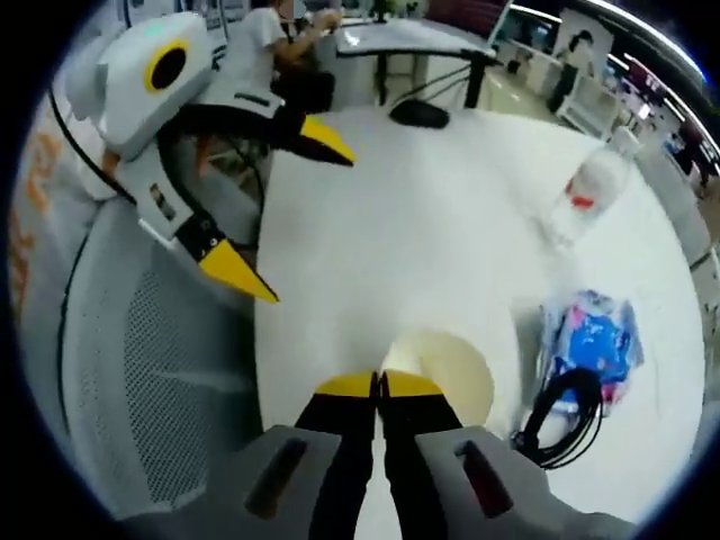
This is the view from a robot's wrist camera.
(1) Between the cup at (456, 366) and the point at (417, 308), which is at greater depth?
(A) the cup at (456, 366) (B) the point at (417, 308)
Solution: B
(2) Between the point at (353, 289) and the point at (312, 198), which is at greater depth?
(A) the point at (312, 198) (B) the point at (353, 289)
Solution: A
(3) Between the point at (543, 419) and the point at (407, 172), which is at greater depth?
(A) the point at (543, 419) (B) the point at (407, 172)
Solution: B
(4) So is the point at (425, 221) further from the camera than 50 cm, would you say?
(A) Yes (B) No
Solution: B
(5) Let me check the distance from the point at (543, 419) to the cup at (456, 366).
(A) 20.3 cm (B) 7.9 cm (C) 12.7 cm (D) 32.6 cm
Solution: C
(6) How much distance separates the camera from the point at (565, 299)?
(A) 20.5 cm (B) 36.9 cm
Solution: A
